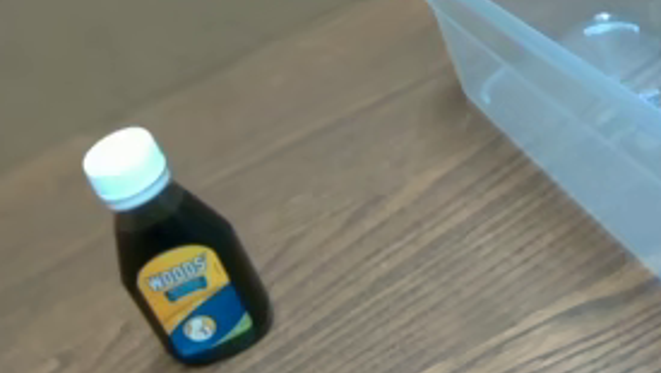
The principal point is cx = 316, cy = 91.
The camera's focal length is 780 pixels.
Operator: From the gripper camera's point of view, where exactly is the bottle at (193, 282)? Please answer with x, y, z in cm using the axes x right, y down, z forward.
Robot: (-5.1, 8.0, 32.6)
